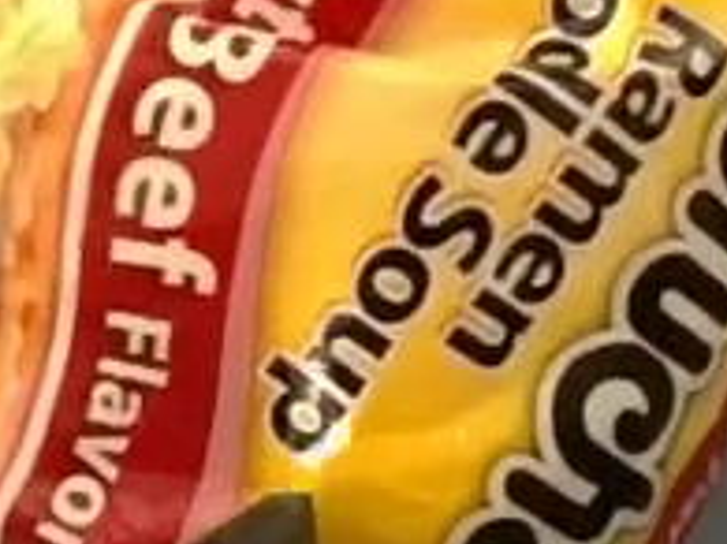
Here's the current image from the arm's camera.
The spot at pixel (x=531, y=482) sits 0.104 metres from the camera.
The image puts the spot at pixel (x=598, y=493) at a depth of 0.106 metres.
The camera sees the spot at pixel (x=229, y=352) at a depth of 0.105 metres.
Looking through the camera, the spot at pixel (x=124, y=232) is about 0.106 metres away.
The segment joining the spot at pixel (x=598, y=493) and the spot at pixel (x=531, y=482) has a length of 0.006 metres.
The estimated depth of the spot at pixel (x=609, y=314) from the camera is 0.105 metres.
